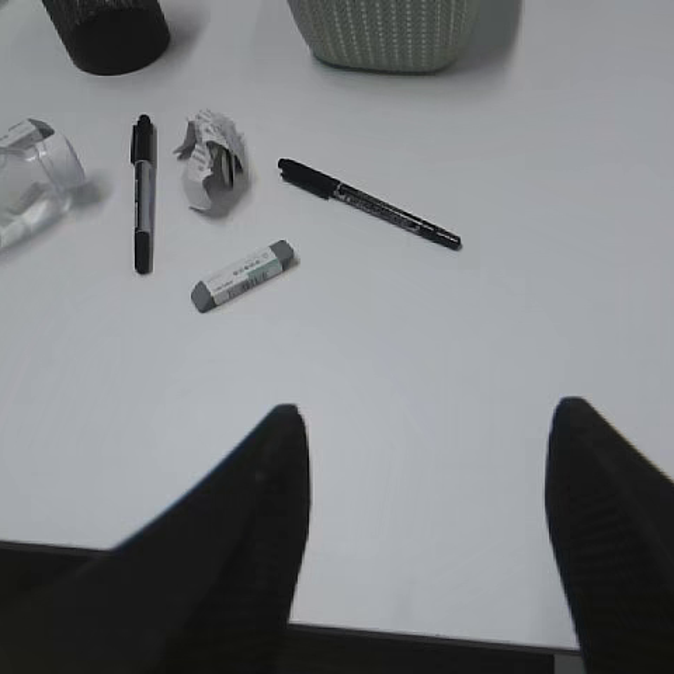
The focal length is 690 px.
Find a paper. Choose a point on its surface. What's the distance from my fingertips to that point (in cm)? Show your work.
Where the fingertips would meet: at (431, 455), depth ≈ 12.1 cm
Paper: at (212, 146), depth ≈ 42.8 cm
Forward = object depth - fingertip depth = 42.8 - 12.1 = 30.7 cm
Right of the fingertips ≈ -13.8 cm
Down from the fingertips ≈ -12.7 cm
Total distance = sqrt(forward^2 + right^2 + down^2) = sqrt(30.7^2 + (-13.8)^2 + (-12.7)^2) = 36.0 cm
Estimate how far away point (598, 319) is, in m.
0.40
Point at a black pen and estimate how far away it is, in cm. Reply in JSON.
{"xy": [302, 176], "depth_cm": 45.5}
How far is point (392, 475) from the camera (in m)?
0.34
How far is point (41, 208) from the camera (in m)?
0.44
